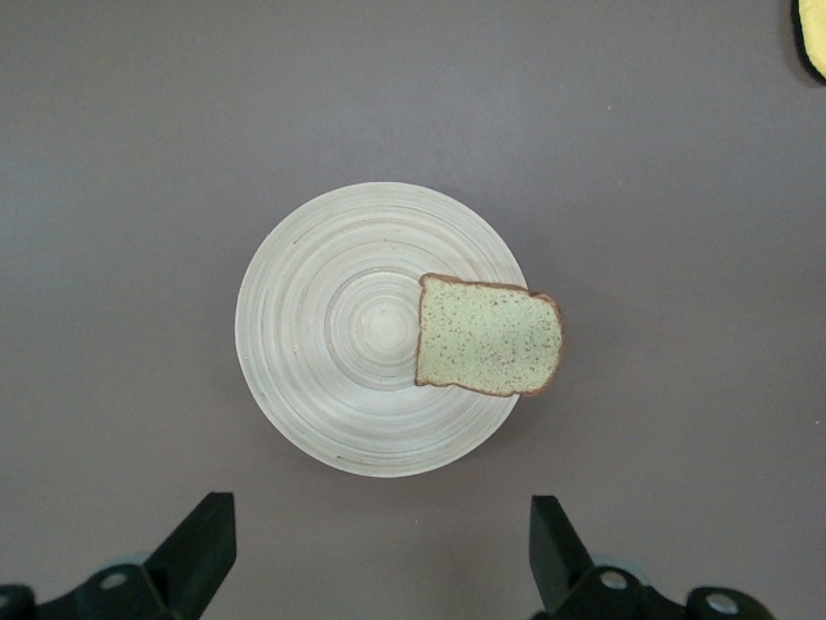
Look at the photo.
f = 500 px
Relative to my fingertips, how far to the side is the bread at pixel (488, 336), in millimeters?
Close to 79 millimeters right.
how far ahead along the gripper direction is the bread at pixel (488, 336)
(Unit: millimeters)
Roughly 326 millimeters ahead of the tips.
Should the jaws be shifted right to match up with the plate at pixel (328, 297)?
No.
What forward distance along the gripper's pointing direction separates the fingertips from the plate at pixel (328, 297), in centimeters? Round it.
About 36 centimeters.
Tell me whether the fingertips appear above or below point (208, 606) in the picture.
In the picture, the fingertips are above point (208, 606).
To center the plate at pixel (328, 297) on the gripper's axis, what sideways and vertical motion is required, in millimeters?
Move the gripper 83 millimeters left and 49 millimeters up.
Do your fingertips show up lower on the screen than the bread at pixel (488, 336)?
Yes.
